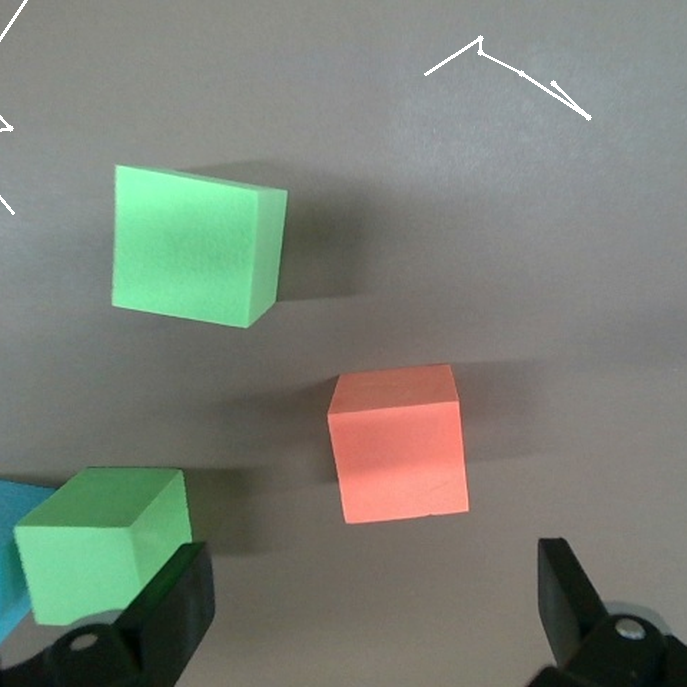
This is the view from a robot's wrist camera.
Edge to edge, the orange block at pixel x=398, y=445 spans 6.3 centimetres.
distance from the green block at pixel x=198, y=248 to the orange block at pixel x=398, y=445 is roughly 12.6 centimetres
